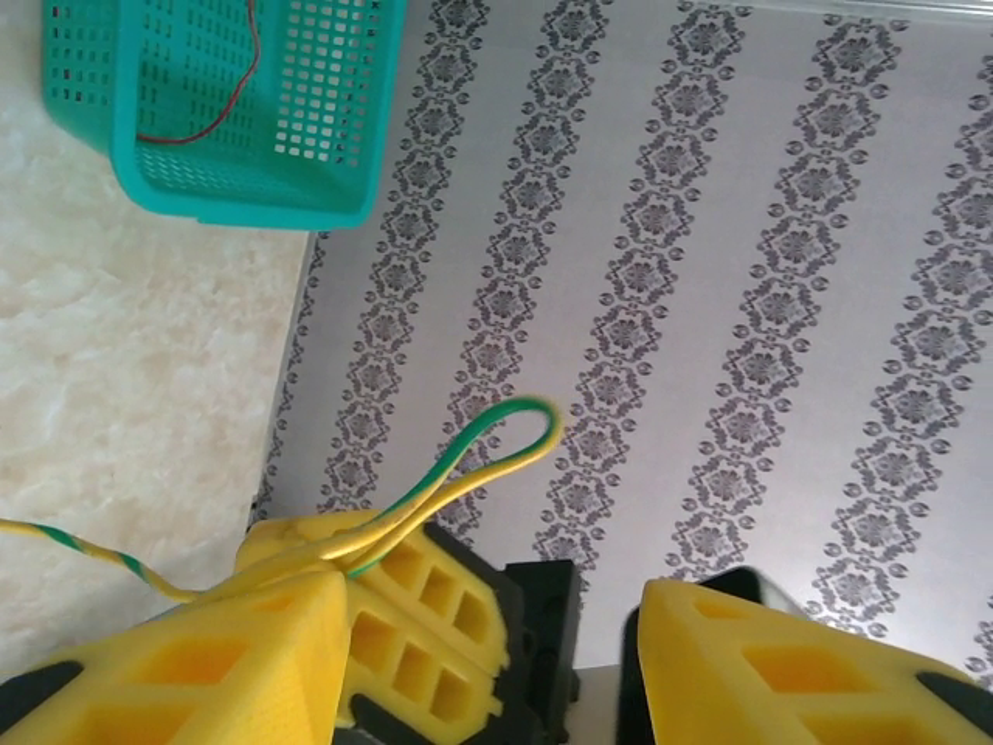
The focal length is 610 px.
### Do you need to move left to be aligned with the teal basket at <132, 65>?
Yes

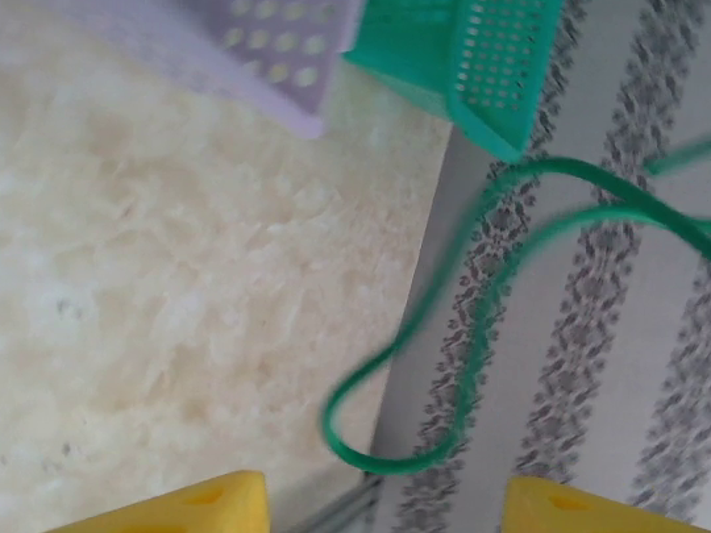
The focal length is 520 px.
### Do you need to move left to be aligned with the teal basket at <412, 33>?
No

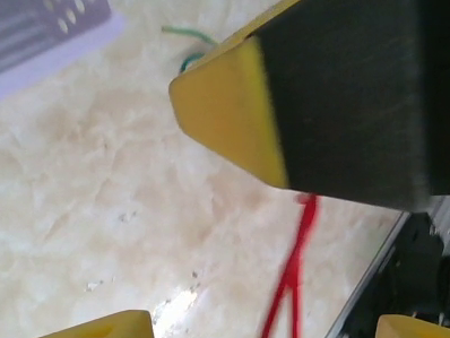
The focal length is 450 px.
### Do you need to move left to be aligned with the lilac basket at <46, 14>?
Yes

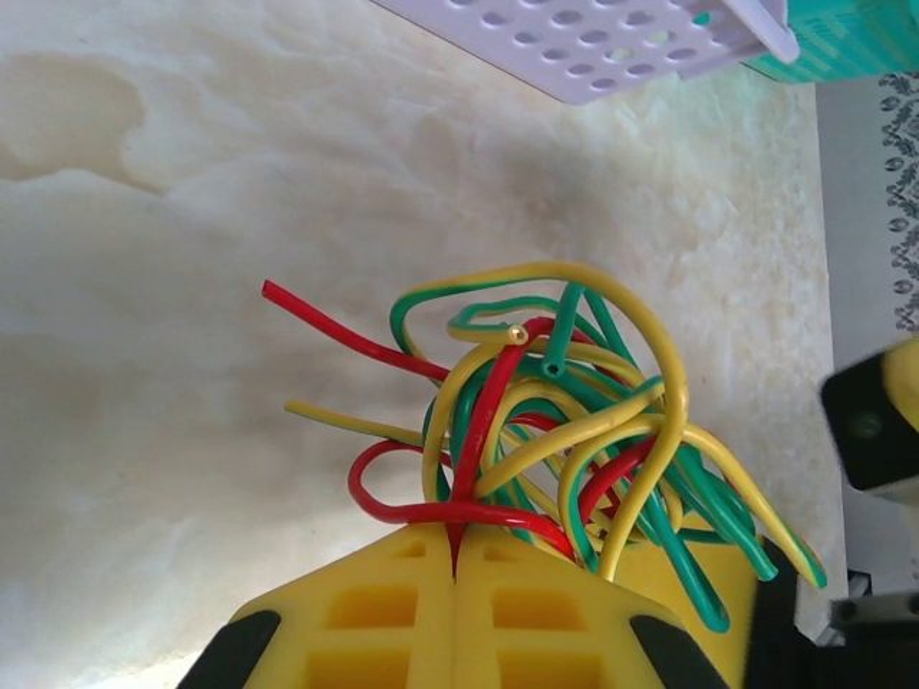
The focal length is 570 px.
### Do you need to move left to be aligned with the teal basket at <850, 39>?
No

